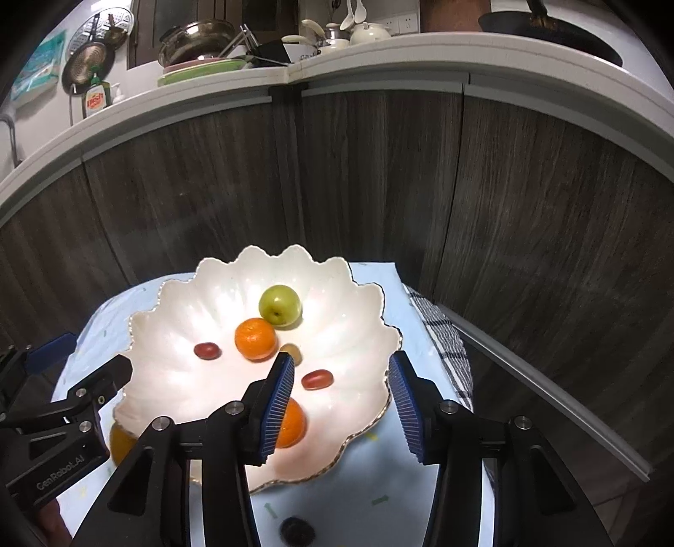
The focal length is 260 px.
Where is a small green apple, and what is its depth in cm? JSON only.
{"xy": [279, 306], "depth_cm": 27.2}
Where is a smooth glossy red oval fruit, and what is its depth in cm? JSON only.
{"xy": [207, 350], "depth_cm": 25.3}
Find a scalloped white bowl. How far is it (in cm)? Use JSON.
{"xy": [342, 335], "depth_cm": 27.2}
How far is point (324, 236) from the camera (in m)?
0.59
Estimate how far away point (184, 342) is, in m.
0.27
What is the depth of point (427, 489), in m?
0.15
